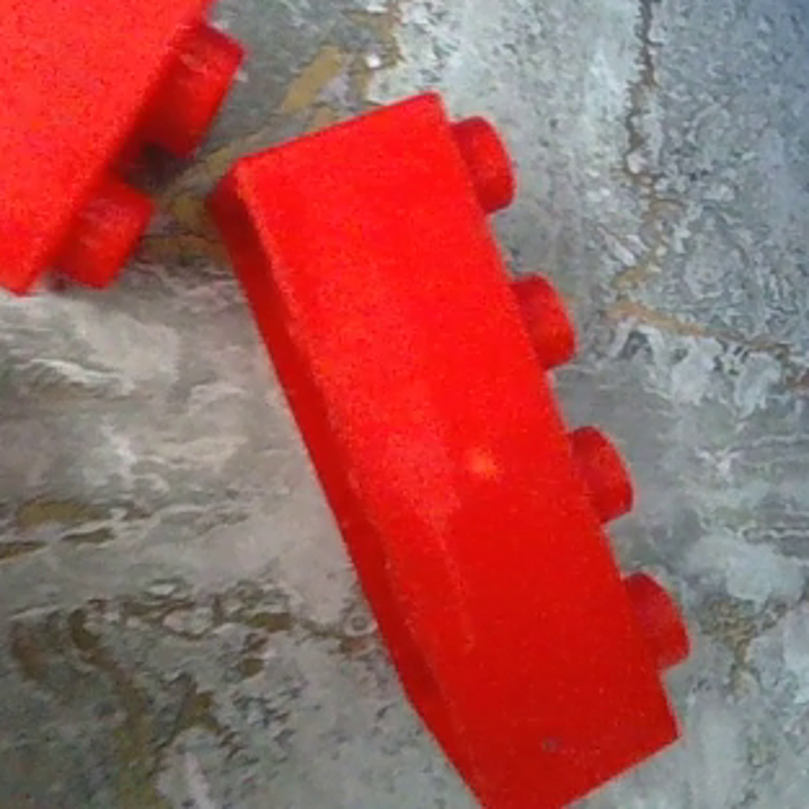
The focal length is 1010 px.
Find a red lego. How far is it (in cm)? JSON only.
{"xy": [412, 357], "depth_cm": 9.0}
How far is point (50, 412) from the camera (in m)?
0.11
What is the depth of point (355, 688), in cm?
11.5
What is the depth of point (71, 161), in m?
0.08
